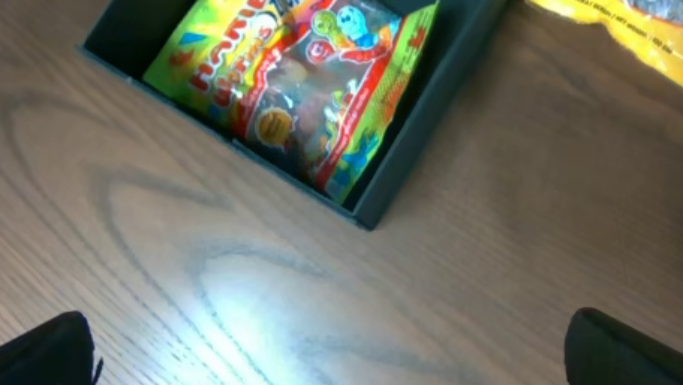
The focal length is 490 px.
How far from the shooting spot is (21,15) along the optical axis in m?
0.385

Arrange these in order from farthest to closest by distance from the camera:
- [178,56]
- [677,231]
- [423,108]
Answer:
1. [178,56]
2. [677,231]
3. [423,108]

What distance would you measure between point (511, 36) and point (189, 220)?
0.822 feet

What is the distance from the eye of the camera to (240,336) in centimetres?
32.0

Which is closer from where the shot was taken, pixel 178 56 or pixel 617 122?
pixel 617 122

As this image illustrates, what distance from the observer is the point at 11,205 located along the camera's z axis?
0.361 meters

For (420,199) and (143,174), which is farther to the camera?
(143,174)

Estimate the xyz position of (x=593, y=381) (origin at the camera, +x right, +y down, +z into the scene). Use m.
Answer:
(0.043, 0.032, 0.086)

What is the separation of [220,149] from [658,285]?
0.934ft

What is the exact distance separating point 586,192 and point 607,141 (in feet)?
0.113

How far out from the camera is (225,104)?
32.2 cm

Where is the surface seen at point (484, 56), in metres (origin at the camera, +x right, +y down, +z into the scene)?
(0.094, -0.090, 0.320)

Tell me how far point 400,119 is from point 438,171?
0.143 ft

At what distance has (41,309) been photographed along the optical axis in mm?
346

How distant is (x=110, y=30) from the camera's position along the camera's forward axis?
288 millimetres

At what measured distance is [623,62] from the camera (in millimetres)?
306

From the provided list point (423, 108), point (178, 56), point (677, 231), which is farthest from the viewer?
point (178, 56)

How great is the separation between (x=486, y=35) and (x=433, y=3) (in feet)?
0.149

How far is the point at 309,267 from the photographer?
319mm

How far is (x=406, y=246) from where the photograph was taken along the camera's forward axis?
31.2cm

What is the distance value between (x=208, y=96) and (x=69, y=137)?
0.125 metres

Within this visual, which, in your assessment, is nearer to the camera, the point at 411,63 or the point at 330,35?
the point at 411,63

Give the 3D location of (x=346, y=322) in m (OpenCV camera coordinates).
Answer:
(0.003, 0.082, 0.311)
